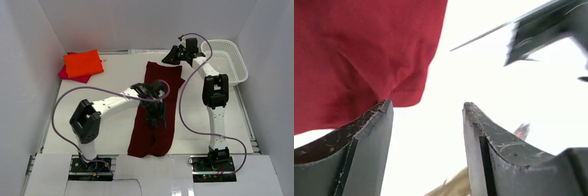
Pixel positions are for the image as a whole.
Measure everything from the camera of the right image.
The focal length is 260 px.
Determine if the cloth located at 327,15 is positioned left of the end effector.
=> yes
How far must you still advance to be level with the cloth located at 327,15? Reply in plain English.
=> In the gripper's forward direction, the gap from the tips to the cloth located at 327,15 measures 2.9 inches.
